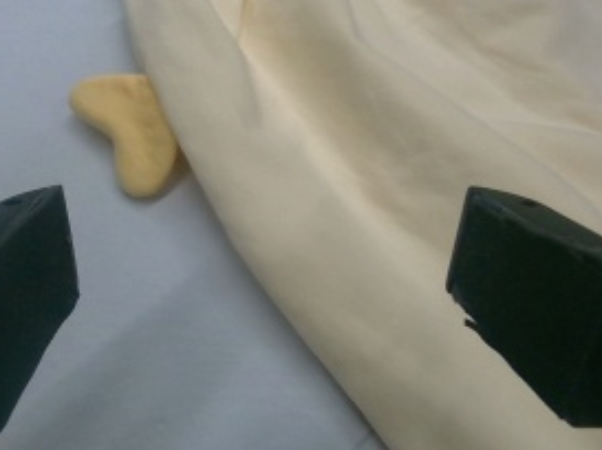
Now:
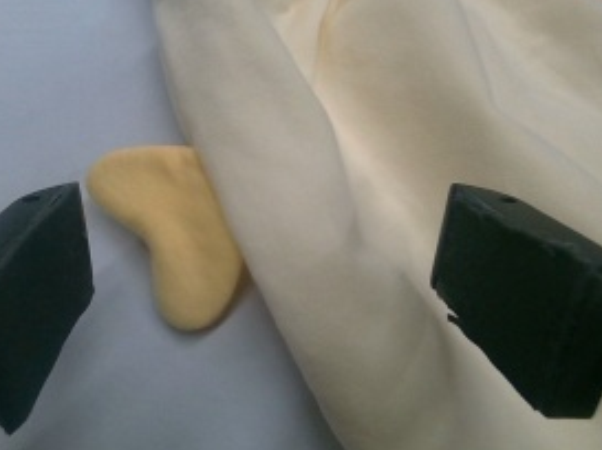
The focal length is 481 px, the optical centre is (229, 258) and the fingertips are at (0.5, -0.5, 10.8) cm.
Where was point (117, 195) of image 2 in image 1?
[90, 105]
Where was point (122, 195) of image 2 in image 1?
[93, 105]
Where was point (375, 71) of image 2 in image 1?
[281, 25]
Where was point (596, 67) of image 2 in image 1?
[458, 29]
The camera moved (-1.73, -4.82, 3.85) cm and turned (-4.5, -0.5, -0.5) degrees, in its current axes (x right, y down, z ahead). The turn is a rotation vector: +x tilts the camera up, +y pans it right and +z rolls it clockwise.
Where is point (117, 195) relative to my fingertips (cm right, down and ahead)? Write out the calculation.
In image 1: (90, 105)
Lens distortion: small
Corrected for the turn = (90, 105) rotated by (4.5, 0.5, 0.5) degrees = (92, 61)
Disparity in y = 61 − 195 = -134 px
Pixels from centre = 61 − 258 = -197 px
Depth = (focal length × move down − pixels from centre × move ahead) ÷ disparity = (481 × (-4.82) − (-197) × 3.85) ÷ (-134) = (-2318.42 − (-758.45)) ÷ (-134) = -1559.97 ÷ (-134) = 11.6 cm
Right of the camera = (x − centre x) × depth ÷ focal length = (117 − 229) × 11.6 ÷ 481 = -2.7 cm
Down from the camera = (y − centre y) × depth ÷ focal length = (195 − 258) × 11.6 ÷ 481 = -1.5 cm
From the fingertips = (right, down, depth) − fingertips = (-2.7, -1.5, 11.6) − (0.5, -0.5, 10.8) = (-3.2, -1.0, 0.8) cm
Is that point where the fingertips would close? maybe
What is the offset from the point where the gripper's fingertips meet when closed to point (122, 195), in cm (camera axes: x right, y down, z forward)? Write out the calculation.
In image 1: (93, 105)
Lens distortion: small
Corrected for the turn = (93, 105) rotated by (4.5, 0.5, 0.5) degrees = (95, 61)
Disparity in y = 61 − 195 = -134 px
Pixels from centre = 61 − 258 = -197 px
Depth = (focal length × move down − pixels from centre × move ahead) ÷ disparity = (481 × (-4.82) − (-197) × 3.85) ÷ (-134) = (-2318.42 − (-758.45)) ÷ (-134) = -1559.97 ÷ (-134) = 11.6 cm
Right of the camera = (x − centre x) × depth ÷ focal length = (122 − 229) × 11.6 ÷ 481 = -2.6 cm
Down from the camera = (y − centre y) × depth ÷ focal length = (195 − 258) × 11.6 ÷ 481 = -1.5 cm
From the fingertips = (right, down, depth) − fingertips = (-2.6, -1.5, 11.6) − (0.5, -0.5, 10.8) = (-3.1, -1.0, 0.8) cm
Is that point where the fingertips would close? maybe
